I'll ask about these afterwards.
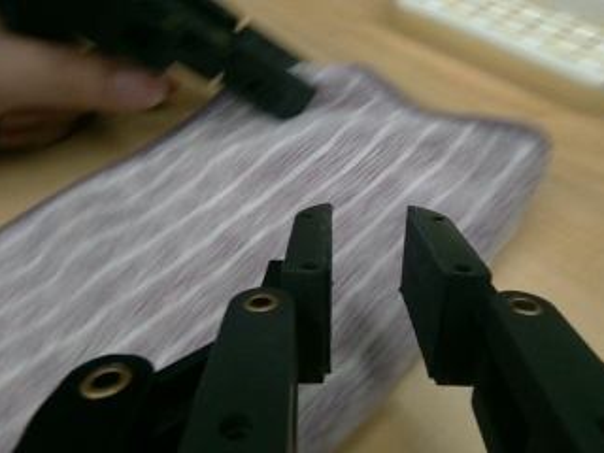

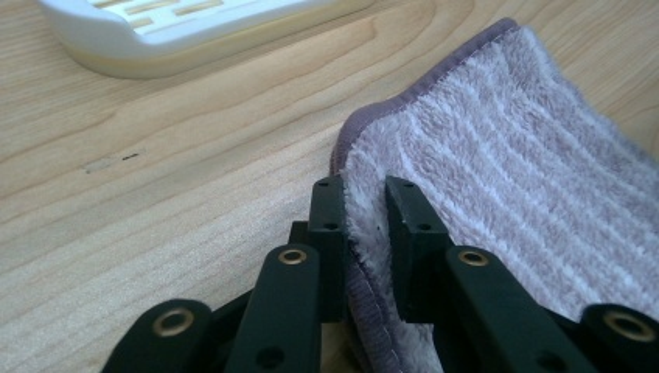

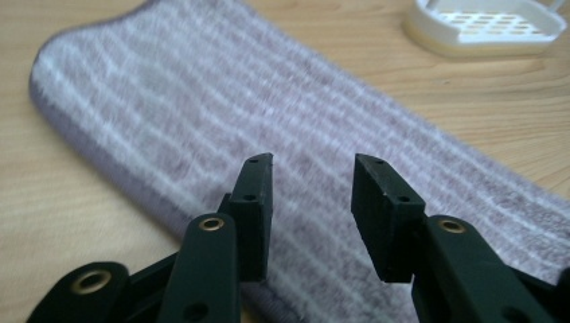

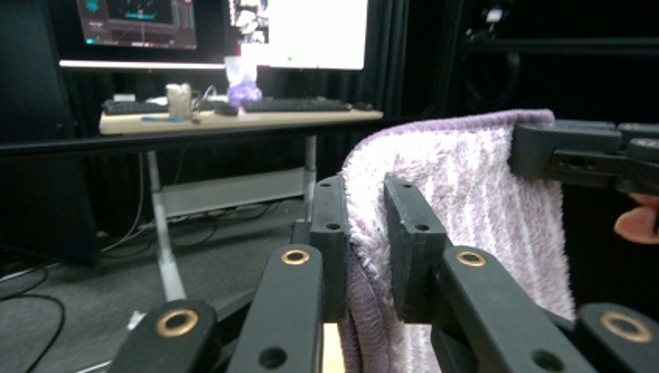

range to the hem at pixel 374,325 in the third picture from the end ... 7.9 cm
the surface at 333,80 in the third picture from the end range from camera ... 15.2 cm
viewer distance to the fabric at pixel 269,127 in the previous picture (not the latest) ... 16.5 cm
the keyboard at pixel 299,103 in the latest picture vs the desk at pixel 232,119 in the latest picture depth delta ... 32.4 cm
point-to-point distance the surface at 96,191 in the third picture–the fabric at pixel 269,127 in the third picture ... 9.0 cm
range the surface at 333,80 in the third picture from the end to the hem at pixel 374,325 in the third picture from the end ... 11.0 cm
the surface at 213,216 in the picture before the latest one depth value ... 7.2 cm
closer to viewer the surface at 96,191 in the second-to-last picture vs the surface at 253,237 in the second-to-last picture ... The surface at 253,237 in the second-to-last picture
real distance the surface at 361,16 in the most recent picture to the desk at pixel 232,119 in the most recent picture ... 87.2 cm
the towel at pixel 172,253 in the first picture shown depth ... 16.2 cm
